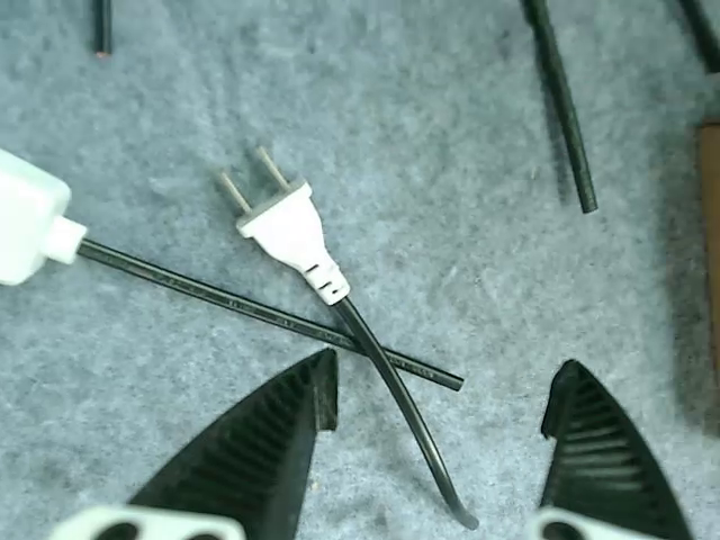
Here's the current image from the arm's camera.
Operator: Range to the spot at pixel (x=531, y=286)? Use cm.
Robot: 18.5cm
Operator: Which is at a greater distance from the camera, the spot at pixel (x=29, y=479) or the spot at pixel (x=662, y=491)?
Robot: the spot at pixel (x=29, y=479)
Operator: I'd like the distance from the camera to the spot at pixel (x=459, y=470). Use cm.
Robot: 20.2cm
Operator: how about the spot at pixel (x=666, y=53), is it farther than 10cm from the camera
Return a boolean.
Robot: true
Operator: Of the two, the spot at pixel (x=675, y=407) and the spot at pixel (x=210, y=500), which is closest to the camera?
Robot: the spot at pixel (x=210, y=500)
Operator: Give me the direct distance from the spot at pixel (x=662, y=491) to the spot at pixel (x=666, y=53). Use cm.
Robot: 15.1cm
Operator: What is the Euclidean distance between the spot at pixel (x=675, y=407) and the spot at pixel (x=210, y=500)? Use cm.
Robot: 21.1cm
